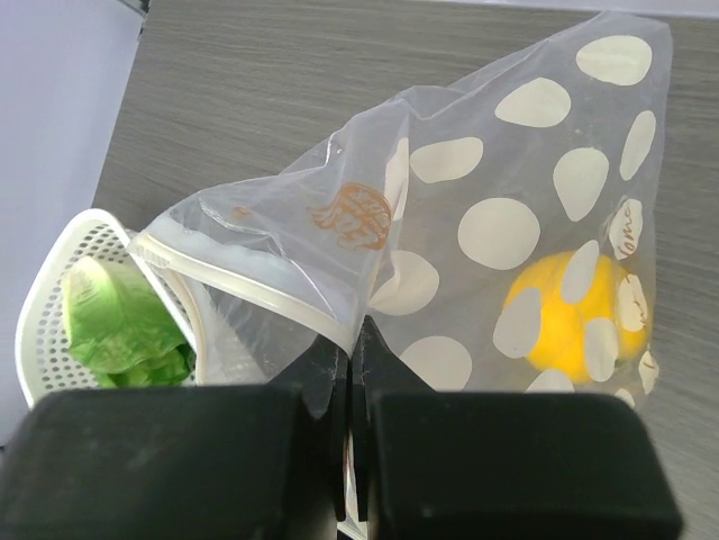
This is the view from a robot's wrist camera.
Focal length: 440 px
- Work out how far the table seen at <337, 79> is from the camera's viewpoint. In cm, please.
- It's 42.4 cm away.
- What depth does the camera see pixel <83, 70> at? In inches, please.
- Approximately 23.8 in.
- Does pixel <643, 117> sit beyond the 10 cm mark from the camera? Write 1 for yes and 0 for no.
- 1
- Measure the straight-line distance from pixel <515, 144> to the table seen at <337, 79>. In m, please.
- I get 0.193 m.
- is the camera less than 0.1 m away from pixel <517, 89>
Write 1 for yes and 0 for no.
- 0
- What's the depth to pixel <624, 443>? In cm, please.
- 3.2 cm or so.
